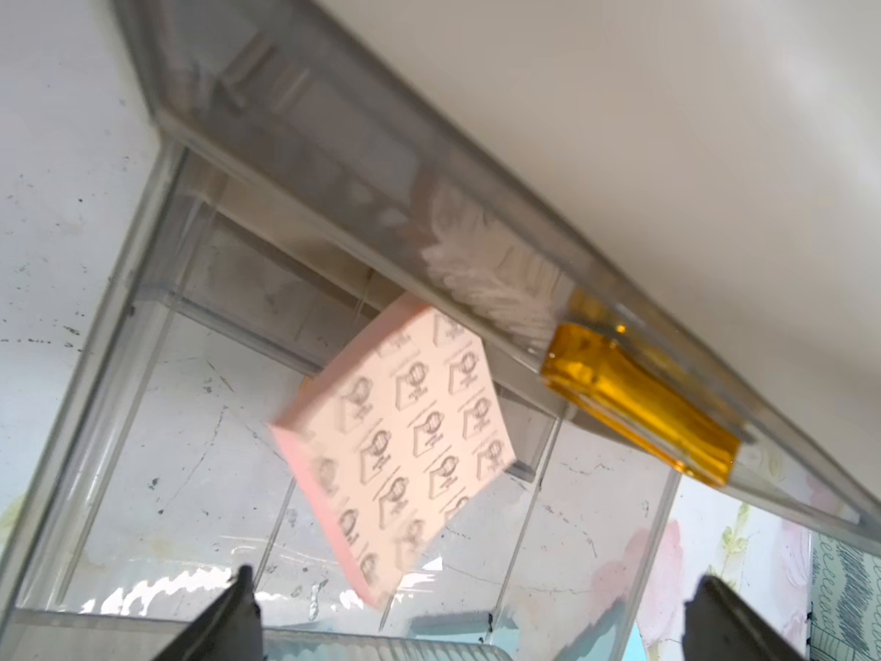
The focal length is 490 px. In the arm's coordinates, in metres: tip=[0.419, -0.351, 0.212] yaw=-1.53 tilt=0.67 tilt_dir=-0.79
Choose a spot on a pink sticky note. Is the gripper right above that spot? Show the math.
Pink sticky note: at (390, 431)
Spot straight below the gripper: (365, 493)
Error right in the picture ≈ 0.009 m
Error up in the picture ≈ 0.017 m
Picture right, in the arm's axes = (cos(yaw), sin(yaw)) = (cos(-1.53), sin(-1.53)) = (0.041, -0.999)
Picture up, in the arm's axes = (-sin(yaw), cos(yaw)) = (0.999, 0.041)
Move = error right · picture right + error up · picture up = 0.009 · (0.041, -0.999) + 0.017 · (0.999, 0.041) = (0.017, -0.008) m
Goal = tip + move = (0.419, -0.351) + (0.017, -0.008) = (0.436, -0.359) m
Length of the move = √(0.017² + (-0.008)²) = 0.019 m
Lined up (within 0.02 m)? 0.019 < 0.02, so yes
